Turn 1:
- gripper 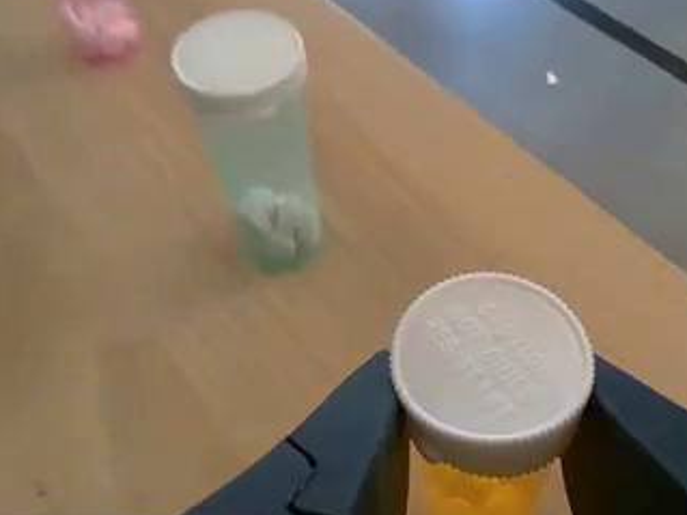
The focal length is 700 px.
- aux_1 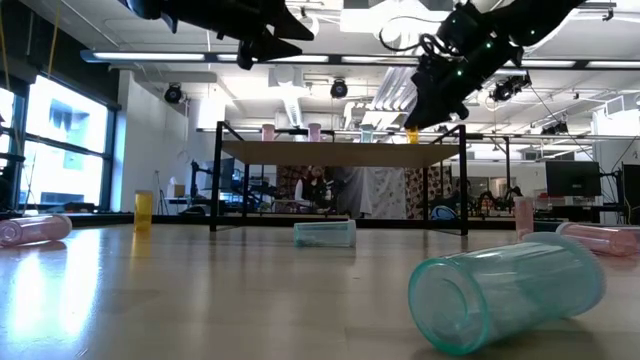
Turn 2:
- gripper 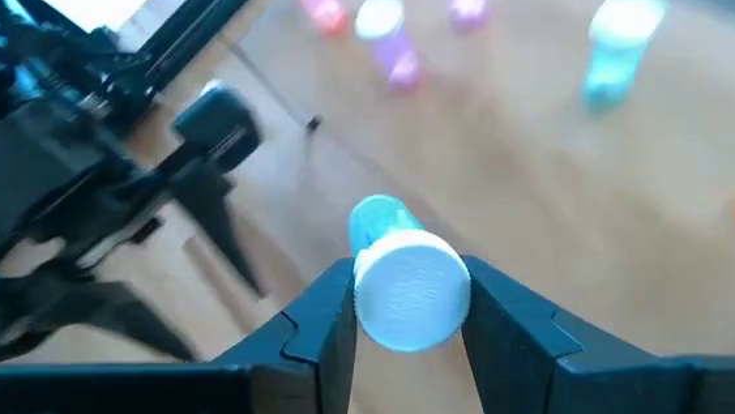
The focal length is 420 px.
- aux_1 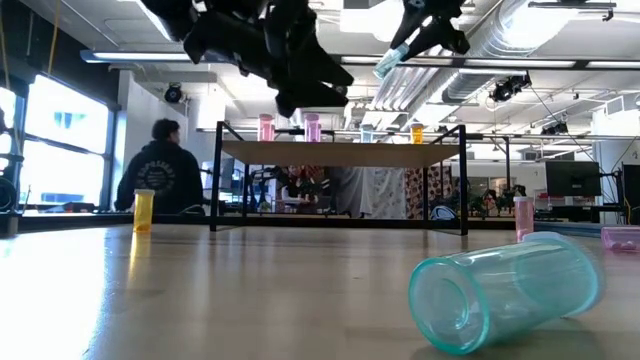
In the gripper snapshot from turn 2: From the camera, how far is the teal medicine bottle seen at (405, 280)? Approx. 91 millimeters.
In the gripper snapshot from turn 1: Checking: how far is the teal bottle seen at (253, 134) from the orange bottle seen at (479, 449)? Approx. 86 millimeters.
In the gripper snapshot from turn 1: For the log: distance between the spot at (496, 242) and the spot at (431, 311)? Approx. 101 millimeters.
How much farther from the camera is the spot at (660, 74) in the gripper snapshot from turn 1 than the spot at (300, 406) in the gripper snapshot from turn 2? 1606 millimeters.
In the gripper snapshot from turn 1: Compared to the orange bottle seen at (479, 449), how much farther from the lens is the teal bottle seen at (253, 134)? Approx. 63 millimeters.
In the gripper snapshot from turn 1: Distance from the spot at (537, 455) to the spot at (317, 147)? Approx. 143 millimeters.
